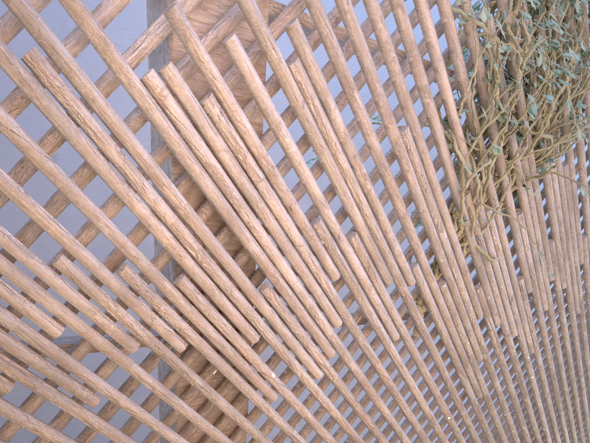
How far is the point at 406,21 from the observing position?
153 centimetres

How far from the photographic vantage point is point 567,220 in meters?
2.27

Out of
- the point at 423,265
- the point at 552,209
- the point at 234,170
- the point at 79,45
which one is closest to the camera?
the point at 79,45

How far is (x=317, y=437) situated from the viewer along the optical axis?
1.59 metres

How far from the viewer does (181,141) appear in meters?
1.17

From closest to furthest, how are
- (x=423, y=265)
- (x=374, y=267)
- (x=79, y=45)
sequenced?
(x=79, y=45)
(x=374, y=267)
(x=423, y=265)

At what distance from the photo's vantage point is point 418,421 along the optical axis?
1.84 m

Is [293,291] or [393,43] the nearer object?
[293,291]

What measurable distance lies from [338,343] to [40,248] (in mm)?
1658

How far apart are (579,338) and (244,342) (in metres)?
2.37

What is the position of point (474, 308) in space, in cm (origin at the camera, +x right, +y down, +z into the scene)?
(74, 34, 196)

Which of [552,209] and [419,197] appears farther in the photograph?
[552,209]

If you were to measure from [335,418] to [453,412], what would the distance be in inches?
33.0

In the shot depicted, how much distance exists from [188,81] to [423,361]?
121 centimetres

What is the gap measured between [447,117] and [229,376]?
41.8 inches

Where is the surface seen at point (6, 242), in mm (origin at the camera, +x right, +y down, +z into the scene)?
(-548, 40, 959)

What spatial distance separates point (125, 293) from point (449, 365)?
149 centimetres

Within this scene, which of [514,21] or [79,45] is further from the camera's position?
[514,21]

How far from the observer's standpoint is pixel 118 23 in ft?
8.51

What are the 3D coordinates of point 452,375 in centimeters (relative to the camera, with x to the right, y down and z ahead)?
(72, 66, 207)

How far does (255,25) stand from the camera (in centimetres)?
127

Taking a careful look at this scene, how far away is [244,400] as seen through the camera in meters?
1.38

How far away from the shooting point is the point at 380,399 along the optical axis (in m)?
1.68
